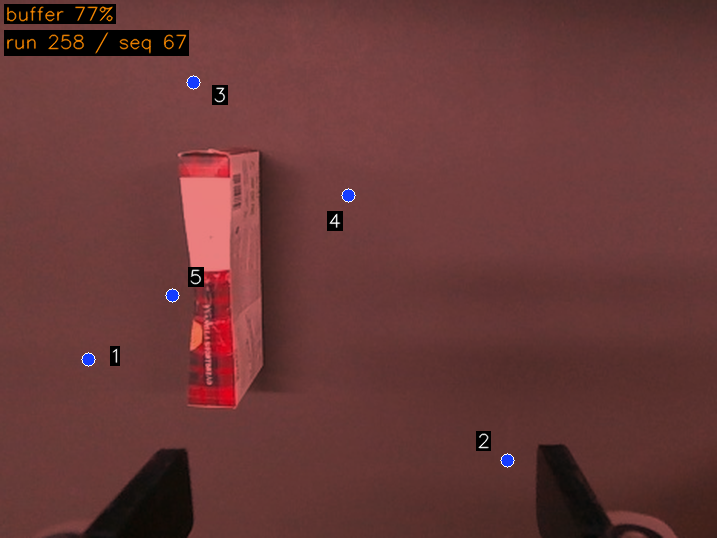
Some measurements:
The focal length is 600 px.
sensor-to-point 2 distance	571 mm
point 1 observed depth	573 mm
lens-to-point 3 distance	516 mm
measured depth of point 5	556 mm
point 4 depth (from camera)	530 mm
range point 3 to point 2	453 mm
